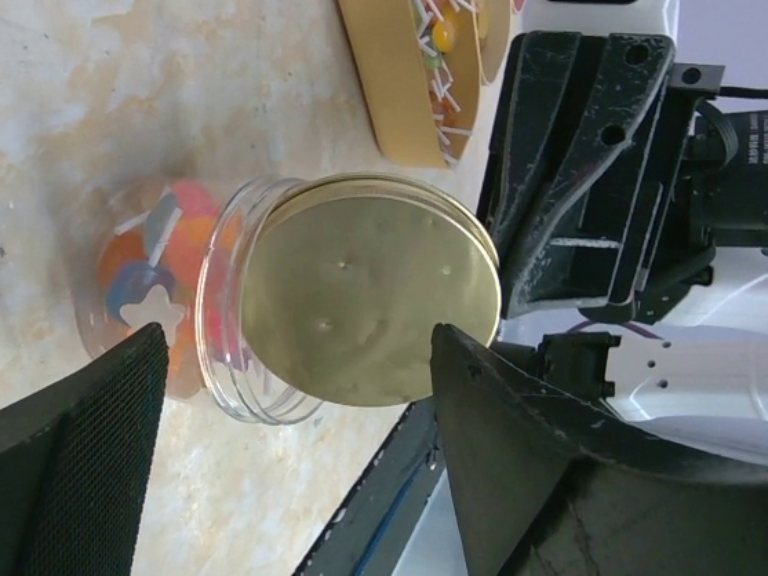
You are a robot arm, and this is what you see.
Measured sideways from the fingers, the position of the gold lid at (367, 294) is 1.9 centimetres right.
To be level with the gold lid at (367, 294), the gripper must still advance 2.0 centimetres.
